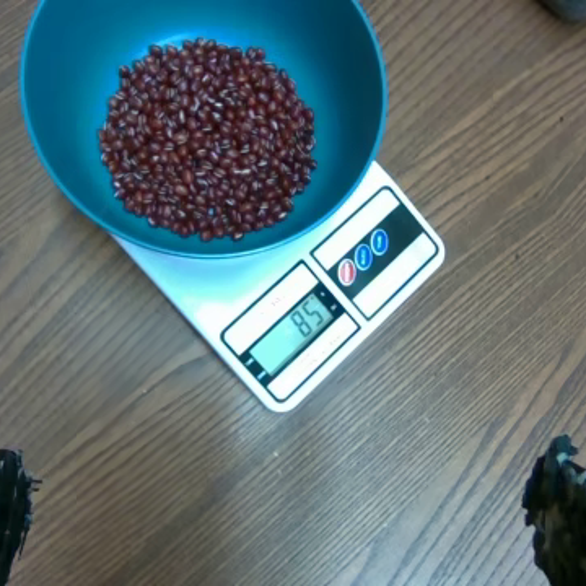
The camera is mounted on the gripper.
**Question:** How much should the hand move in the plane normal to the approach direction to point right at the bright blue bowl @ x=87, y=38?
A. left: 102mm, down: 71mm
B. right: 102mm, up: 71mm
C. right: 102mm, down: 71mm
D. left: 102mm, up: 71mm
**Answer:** D. left: 102mm, up: 71mm

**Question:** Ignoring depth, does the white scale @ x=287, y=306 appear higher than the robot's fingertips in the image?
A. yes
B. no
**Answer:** A. yes

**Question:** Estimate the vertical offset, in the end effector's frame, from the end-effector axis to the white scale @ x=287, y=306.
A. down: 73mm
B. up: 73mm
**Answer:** A. down: 73mm

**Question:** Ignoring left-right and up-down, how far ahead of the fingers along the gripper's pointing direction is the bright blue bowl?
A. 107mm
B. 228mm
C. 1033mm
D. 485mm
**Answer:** B. 228mm

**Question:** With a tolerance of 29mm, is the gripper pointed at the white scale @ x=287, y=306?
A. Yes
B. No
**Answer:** B. No

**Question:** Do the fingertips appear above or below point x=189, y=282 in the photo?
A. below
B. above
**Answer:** A. below

